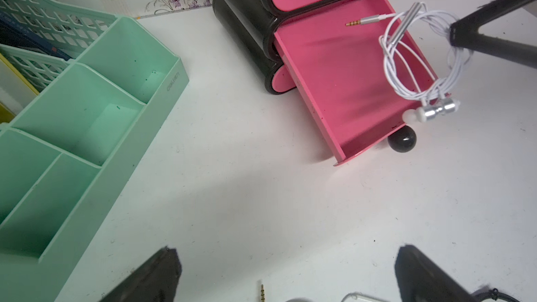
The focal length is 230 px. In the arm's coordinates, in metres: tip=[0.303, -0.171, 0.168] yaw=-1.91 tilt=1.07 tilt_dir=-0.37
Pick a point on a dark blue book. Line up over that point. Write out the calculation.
Dark blue book: pixel (15, 36)
Going straight down, the gripper lands at: (278, 280)
Gap right in the picture ≈ -0.327 m
Gap up in the picture ≈ 0.229 m
Picture right, in the arm's axes = (cos(yaw), sin(yaw)) = (cos(-1.91), sin(-1.91)) = (-0.333, -0.943)
Picture up, in the arm's axes = (-sin(yaw), cos(yaw)) = (0.943, -0.333)
Move = gap right * picture right + gap up * picture up = -0.327 * (-0.333, -0.943) + 0.229 * (0.943, -0.333) = (0.325, 0.232) m
Target = tip + move = (0.303, -0.171) + (0.325, 0.232) = (0.628, 0.061) m
Length of the move = sqrt(0.325^2 + 0.232^2) = 0.399 m
Lined up to begin with (within 0.02 m)? 0.399 >= 0.02, so no
